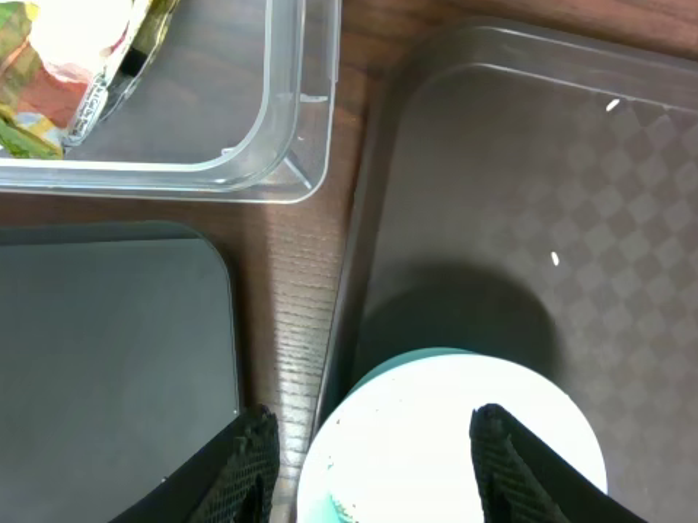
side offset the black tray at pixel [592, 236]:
4.1 inches right
